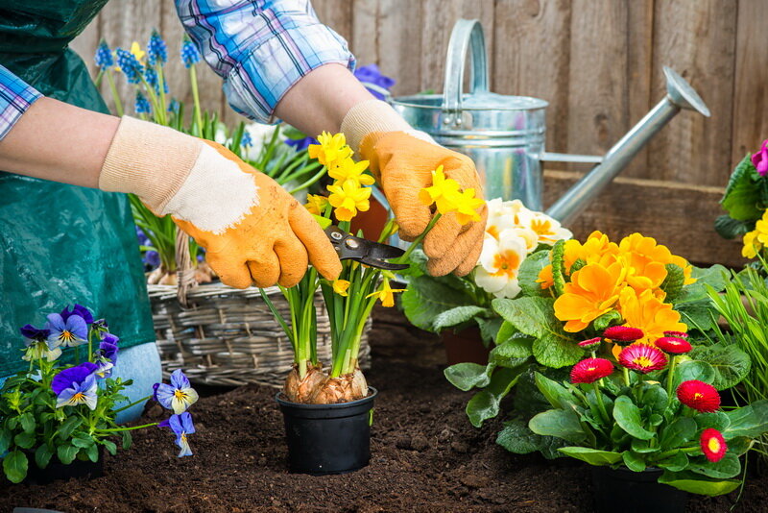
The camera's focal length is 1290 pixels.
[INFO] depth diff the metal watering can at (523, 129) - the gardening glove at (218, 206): 44.8 cm
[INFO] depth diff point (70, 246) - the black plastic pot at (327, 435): 18.5 cm
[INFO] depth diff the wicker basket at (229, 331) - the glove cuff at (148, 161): 35.1 cm
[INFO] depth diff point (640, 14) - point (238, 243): 61.0 cm
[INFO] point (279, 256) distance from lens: 111.6 cm
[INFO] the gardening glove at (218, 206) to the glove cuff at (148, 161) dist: 7.1 cm
